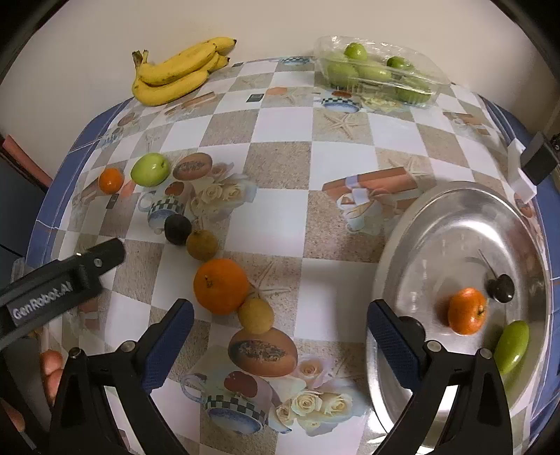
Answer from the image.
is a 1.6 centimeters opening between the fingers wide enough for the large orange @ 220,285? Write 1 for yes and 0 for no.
0
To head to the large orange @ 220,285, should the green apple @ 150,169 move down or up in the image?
Down
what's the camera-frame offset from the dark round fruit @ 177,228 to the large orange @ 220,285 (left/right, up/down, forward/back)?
5.0 centimeters to the right, 4.0 centimeters down, 3.8 centimeters back
